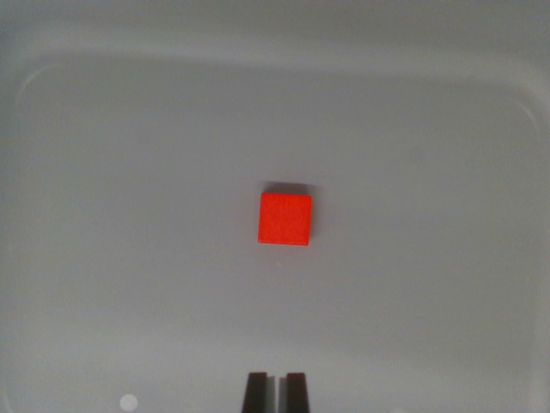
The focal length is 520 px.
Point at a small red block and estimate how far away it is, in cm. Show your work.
Pixel: (284, 218)
Opposite edges: (283, 244), (287, 194)
Size in the image = √((287 - 283)² + (244 - 194)²) = 50 px
Real size ≈ 4.3 cm
Distance = focal length · real size / size in the image = 520 · 4.3 / 50 = 44.7 cm
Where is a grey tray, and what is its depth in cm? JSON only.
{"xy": [34, 77], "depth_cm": 46.2}
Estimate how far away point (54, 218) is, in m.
0.467
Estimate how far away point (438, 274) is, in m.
0.479
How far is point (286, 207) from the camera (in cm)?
45.4
